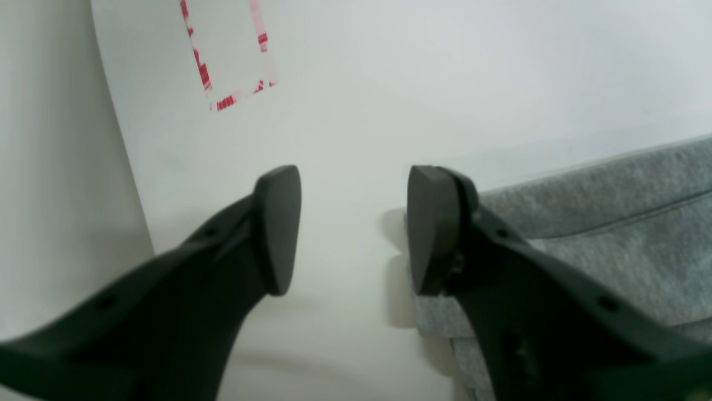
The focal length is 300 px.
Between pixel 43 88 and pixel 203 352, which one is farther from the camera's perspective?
pixel 43 88

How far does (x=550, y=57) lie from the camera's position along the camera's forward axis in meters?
0.175

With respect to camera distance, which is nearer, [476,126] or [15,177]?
[476,126]

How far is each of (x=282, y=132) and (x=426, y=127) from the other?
4.97 inches

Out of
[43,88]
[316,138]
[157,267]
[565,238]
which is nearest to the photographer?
[157,267]

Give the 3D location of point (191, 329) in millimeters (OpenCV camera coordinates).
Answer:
(-38, 28, 67)

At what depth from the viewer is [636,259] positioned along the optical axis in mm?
168

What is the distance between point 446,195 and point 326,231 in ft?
0.599

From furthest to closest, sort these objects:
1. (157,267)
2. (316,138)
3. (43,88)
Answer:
(43,88), (316,138), (157,267)

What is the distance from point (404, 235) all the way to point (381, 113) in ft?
0.301

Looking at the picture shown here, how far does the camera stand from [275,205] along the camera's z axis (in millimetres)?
95

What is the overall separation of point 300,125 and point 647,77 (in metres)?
0.225

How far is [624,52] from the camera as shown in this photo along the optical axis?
0.527 feet

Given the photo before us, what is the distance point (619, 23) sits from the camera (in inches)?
6.30

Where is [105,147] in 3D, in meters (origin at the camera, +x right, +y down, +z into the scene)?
(-0.317, -0.070, 0.371)

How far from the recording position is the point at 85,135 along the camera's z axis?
0.364 meters

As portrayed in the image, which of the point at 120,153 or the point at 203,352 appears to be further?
the point at 120,153

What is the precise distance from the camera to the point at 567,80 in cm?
17.3

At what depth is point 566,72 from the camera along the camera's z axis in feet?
0.565

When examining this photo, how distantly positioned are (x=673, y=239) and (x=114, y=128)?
53.2 cm

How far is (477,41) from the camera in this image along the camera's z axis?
19.0cm

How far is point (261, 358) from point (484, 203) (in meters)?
0.271

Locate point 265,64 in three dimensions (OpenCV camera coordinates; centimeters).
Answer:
(-8.3, -12.1, 26.2)
